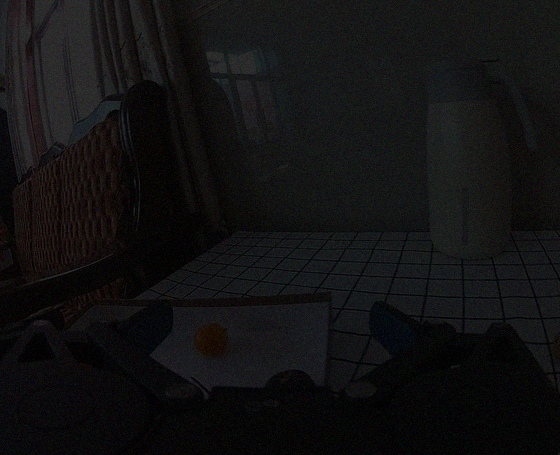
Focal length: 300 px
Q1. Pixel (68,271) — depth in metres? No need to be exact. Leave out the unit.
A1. 0.42

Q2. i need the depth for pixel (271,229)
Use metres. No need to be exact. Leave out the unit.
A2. 0.70

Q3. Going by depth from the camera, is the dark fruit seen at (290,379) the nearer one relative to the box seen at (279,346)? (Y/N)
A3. Y

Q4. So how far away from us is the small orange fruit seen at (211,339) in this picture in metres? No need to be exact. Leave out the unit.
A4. 0.29

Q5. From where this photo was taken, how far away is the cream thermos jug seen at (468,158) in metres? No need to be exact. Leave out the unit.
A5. 0.33

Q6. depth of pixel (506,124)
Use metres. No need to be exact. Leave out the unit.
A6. 0.38

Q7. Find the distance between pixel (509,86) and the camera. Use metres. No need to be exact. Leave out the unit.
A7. 0.28

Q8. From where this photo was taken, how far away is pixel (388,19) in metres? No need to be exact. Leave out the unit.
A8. 0.42

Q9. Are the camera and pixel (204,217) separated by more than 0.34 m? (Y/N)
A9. Y

